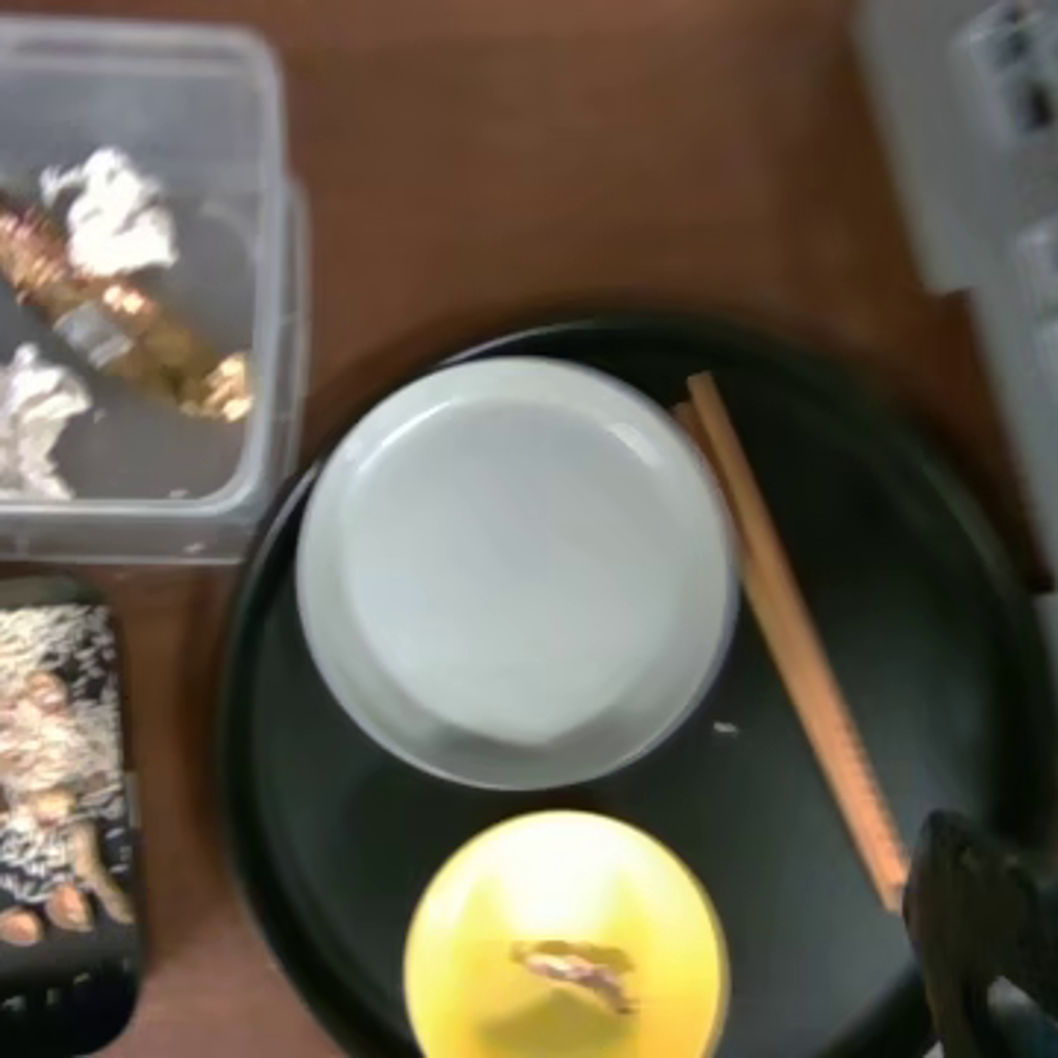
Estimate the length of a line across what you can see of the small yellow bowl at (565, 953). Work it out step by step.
Actual size ≈ 12.4 cm
Opposite edges: (409, 934), (721, 934)
Size in pixels = 721 − 409 = 312 px
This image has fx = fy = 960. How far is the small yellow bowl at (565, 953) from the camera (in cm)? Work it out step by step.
Distance = focal length × actual size / size in pixels = 960 × 12.4 / 312 = 38.2 cm
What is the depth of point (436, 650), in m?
0.42
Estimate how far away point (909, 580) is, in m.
0.44
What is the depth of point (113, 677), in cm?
41.6
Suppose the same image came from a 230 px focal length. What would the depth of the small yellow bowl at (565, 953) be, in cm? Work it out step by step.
Distance = focal length × actual size / size in pixels = 230 × 12.4 / 312 = 9.1 cm
